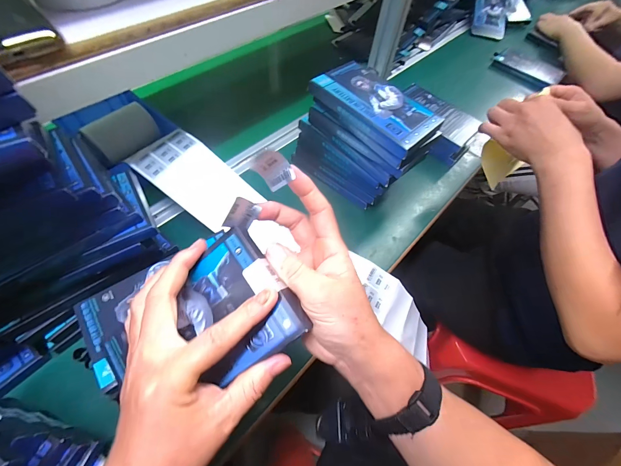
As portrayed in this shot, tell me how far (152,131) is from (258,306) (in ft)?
1.466

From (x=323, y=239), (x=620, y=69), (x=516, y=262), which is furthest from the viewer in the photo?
(x=620, y=69)

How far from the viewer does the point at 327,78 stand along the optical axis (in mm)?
387

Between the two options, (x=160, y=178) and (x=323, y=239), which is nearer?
(x=323, y=239)

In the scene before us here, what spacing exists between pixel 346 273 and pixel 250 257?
0.243 feet

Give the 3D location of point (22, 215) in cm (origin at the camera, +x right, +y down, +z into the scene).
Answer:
(-23.1, -1.4, 22.7)

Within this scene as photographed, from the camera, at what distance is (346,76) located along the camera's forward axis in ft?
1.293

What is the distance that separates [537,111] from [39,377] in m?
0.669

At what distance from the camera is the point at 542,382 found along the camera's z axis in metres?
0.591

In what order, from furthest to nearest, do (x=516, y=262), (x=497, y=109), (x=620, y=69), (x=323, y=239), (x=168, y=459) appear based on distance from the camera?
(x=620, y=69)
(x=516, y=262)
(x=497, y=109)
(x=323, y=239)
(x=168, y=459)

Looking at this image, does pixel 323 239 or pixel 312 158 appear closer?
pixel 323 239

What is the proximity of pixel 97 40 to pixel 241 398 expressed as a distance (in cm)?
35.0

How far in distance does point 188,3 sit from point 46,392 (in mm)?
476

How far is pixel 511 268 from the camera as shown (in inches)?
20.48

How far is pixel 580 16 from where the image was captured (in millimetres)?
869

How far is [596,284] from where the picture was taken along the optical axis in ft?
0.987

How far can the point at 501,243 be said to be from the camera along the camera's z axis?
0.567 meters

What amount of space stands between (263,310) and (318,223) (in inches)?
3.23

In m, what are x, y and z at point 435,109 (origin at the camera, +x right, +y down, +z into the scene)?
(0.239, -0.236, 0.544)

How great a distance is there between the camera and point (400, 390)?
0.724 ft

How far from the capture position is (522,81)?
69.6 centimetres

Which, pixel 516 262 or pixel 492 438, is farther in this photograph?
pixel 516 262

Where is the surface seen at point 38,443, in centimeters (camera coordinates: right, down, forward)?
(-22.4, 17.4, 23.4)
